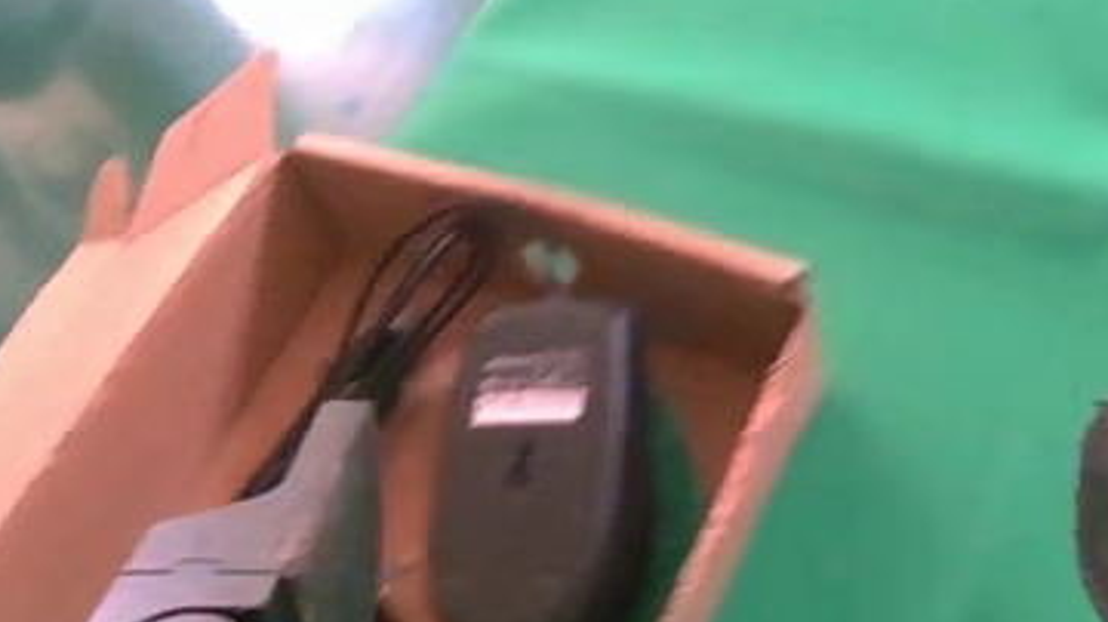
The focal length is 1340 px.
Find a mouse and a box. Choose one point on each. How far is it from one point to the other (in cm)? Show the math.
Mouse: at (540, 475), depth ≈ 34.0 cm
Box: at (26, 475), depth ≈ 37.5 cm
Offset across the image ≈ 14.8 cm
Depth offset = 37.5 - 34.0 = 3.5 cm
Total distance = sqrt(offset across the image^2 + depth offset^2) = sqrt(14.8^2 + 3.5^2) = 15.2 cm
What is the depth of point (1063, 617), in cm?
34.6
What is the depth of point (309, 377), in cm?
43.2
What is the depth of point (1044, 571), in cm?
35.3
